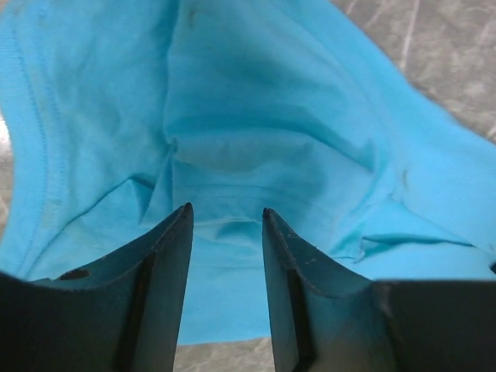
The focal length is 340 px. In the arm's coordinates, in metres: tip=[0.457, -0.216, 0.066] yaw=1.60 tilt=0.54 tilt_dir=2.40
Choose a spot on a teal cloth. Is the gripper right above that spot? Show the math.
Teal cloth: at (157, 88)
Where the gripper would land: (197, 167)
Gap right in the picture: about -0.017 m
Gap up in the picture: about 0.046 m
Picture right, in the arm's axes = (cos(yaw), sin(yaw)) = (cos(1.60), sin(1.60)) = (-0.029, 1.000)
Picture up, in the arm's axes = (-sin(yaw), cos(yaw)) = (-1.000, -0.029)
Move = gap right * picture right + gap up * picture up = -0.017 * (-0.029, 1.000) + 0.046 * (-1.000, -0.029) = (-0.046, -0.018) m
New position = tip + move = (0.457, -0.216) + (-0.046, -0.018) = (0.411, -0.234) m
Distance to move = sqrt((-0.046)^2 + (-0.018)^2) = 0.049 m
Lined up (within 0.02 m)? 0.049 >= 0.02, so no
